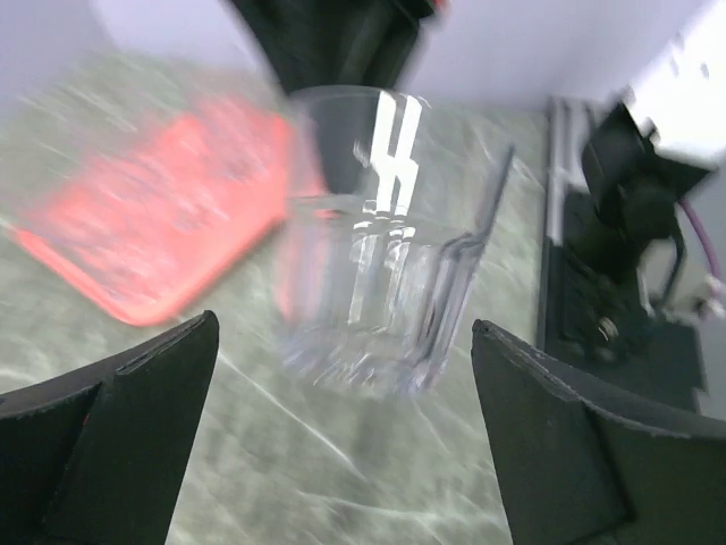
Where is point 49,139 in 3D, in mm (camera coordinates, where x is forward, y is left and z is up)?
(563, 401, 175)

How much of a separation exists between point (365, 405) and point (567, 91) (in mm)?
512

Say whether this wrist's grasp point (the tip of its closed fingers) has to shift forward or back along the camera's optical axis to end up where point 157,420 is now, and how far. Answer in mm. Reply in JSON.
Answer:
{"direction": "back", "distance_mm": 42}

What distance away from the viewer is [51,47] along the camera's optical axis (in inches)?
25.29

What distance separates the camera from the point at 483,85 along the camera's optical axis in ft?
2.022

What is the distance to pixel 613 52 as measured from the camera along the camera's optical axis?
546 millimetres

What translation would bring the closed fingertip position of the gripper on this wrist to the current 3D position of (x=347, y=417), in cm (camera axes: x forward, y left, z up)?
(18.7, 0.5, -9.0)

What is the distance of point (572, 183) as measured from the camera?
50.3cm

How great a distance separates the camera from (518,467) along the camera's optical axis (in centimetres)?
10.5

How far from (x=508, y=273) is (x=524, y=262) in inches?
0.88

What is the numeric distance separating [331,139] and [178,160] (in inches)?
16.28

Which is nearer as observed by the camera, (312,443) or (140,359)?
(140,359)

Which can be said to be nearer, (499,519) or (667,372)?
(499,519)

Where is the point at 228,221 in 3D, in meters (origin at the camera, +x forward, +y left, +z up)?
(0.464, 0.139, 0.056)

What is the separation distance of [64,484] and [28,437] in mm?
13

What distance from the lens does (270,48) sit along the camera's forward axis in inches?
6.85

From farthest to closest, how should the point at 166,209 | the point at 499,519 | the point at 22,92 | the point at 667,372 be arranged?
the point at 22,92 → the point at 166,209 → the point at 667,372 → the point at 499,519

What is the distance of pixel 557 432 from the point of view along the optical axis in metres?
0.084

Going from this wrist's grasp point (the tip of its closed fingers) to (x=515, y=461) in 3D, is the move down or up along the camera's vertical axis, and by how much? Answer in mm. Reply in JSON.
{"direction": "down", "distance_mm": 28}

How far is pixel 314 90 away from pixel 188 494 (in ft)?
0.907

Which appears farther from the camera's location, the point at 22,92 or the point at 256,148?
the point at 22,92

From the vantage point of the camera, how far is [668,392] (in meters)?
0.343

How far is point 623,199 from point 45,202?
1.862ft

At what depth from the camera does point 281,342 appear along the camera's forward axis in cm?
37.7

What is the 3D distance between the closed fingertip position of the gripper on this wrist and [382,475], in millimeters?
203

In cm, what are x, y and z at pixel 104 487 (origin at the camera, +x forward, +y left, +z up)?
(8.6, 5.1, -4.2)

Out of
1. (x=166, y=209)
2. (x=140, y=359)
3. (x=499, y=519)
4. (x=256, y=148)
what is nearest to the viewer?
(x=140, y=359)
